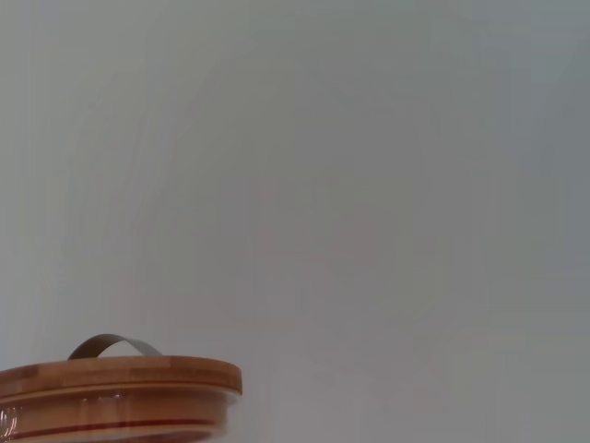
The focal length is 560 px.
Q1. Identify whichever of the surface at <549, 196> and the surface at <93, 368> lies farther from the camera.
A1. surface at <549, 196>

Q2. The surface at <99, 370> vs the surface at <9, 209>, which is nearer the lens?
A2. surface at <99, 370>

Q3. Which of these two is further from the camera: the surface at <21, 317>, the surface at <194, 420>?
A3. surface at <21, 317>

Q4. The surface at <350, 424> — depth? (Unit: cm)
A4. 40.6

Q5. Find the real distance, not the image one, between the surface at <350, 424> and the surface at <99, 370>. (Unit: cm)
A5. 20.6

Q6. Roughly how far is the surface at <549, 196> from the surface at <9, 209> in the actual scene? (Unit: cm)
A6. 42.0

